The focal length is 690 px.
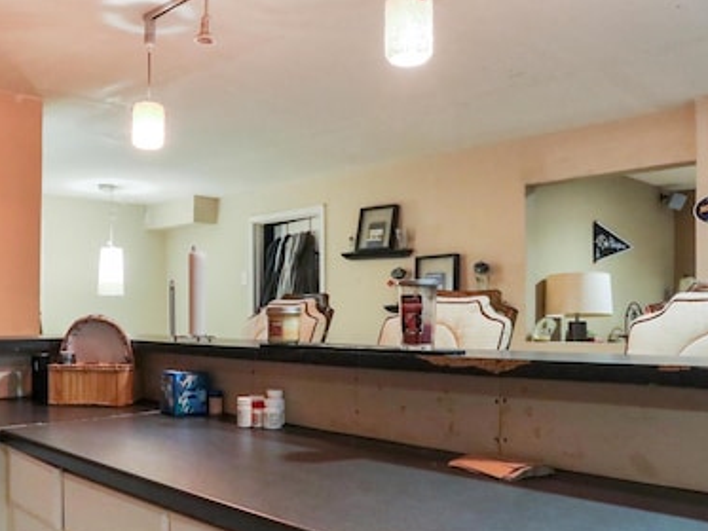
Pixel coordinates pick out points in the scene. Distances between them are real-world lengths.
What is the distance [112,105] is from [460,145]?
2303 mm

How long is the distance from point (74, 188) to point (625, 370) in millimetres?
5876

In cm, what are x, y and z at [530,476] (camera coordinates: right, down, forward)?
(32, 39, 128)

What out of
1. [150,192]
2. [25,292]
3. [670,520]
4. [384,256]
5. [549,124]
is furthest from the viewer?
[150,192]

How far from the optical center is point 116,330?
2.35 meters

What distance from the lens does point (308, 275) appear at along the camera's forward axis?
616cm

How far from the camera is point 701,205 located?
379 cm

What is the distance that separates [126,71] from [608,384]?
8.70ft

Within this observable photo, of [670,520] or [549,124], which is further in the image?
[549,124]

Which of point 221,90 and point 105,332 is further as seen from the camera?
point 221,90

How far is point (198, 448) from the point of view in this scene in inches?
59.6

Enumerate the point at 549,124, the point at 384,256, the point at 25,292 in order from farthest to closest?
the point at 384,256
the point at 549,124
the point at 25,292

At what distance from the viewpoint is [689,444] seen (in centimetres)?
122

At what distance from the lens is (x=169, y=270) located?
24.3 feet

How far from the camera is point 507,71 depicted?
3.31 meters

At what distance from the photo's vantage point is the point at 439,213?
16.6 ft

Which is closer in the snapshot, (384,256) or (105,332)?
(105,332)

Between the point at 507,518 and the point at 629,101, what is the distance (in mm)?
3302

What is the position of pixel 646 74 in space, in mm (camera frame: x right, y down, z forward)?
(1348, -883, 3416)

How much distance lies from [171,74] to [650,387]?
2.66 m

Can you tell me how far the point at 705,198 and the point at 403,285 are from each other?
277cm

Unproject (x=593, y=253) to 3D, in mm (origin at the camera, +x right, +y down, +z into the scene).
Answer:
(1858, -87, 5642)

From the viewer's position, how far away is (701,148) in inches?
150
